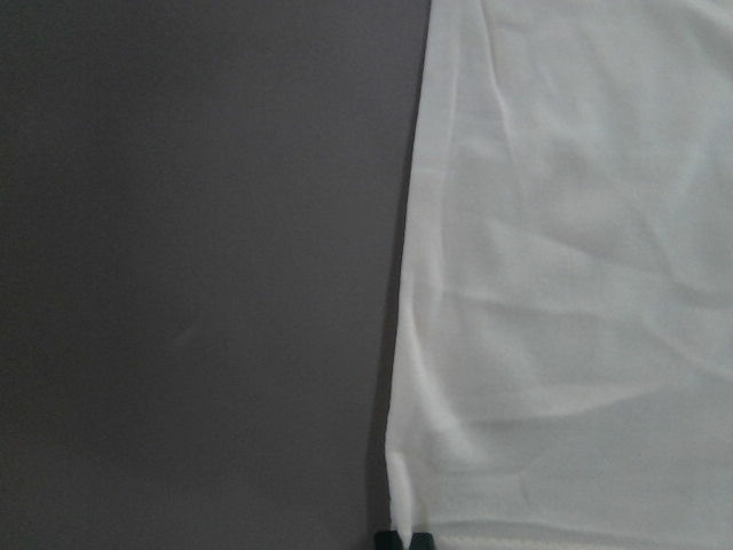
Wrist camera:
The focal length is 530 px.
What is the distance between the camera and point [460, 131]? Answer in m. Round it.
0.15 metres
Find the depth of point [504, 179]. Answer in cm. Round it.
16 centimetres
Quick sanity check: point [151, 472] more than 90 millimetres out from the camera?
yes
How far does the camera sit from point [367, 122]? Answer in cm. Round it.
15 centimetres
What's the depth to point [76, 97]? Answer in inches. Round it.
6 inches
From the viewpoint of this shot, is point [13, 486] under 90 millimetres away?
no
